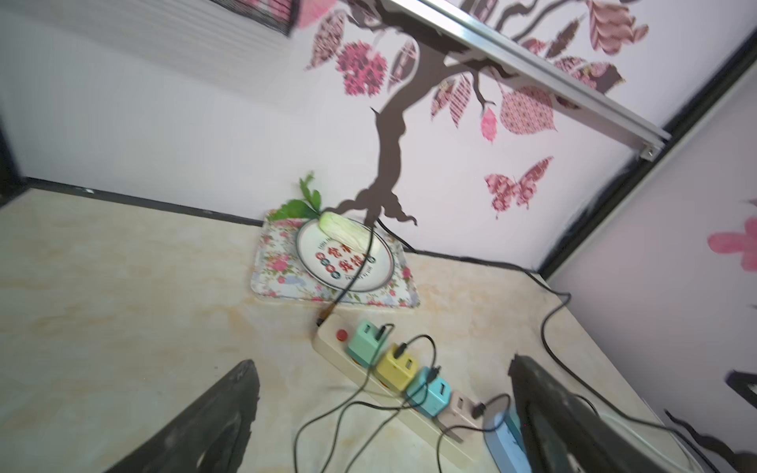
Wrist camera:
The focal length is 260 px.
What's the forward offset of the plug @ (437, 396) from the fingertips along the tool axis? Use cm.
Only counting the approach direction, the plug @ (437, 396) is forward of the fingertip plane by 12.6 centimetres.

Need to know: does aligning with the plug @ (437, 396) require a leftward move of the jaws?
nope

